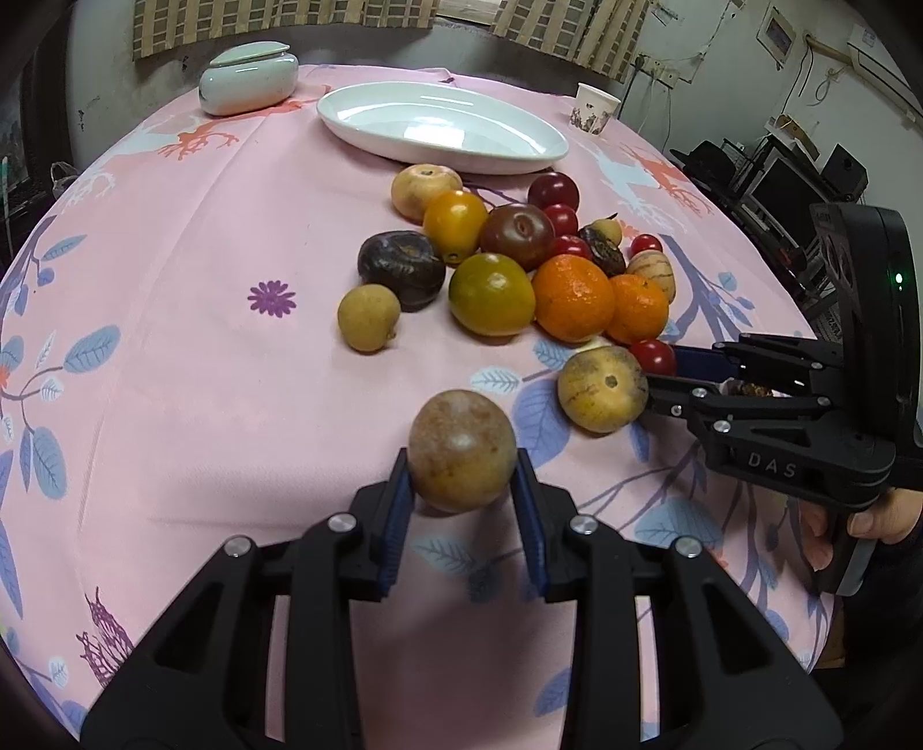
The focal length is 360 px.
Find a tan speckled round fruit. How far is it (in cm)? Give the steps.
Position in the image: (370, 308)
Edges: (368, 284), (368, 352)
Apparent size = 352 - 284 = 68 px
True size ≈ 2.9 cm
Distance = focal length × true size / apparent size = 360 × 2.9 / 68 = 15.4 cm
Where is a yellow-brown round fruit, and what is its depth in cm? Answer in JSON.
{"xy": [462, 441], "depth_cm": 9.9}
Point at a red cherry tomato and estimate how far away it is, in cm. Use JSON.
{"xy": [655, 357], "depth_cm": 16.2}
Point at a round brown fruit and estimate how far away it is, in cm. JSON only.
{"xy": [421, 183], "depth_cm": 19.6}
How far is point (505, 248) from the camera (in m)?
0.17
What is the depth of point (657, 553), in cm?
6.7
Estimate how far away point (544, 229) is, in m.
0.17
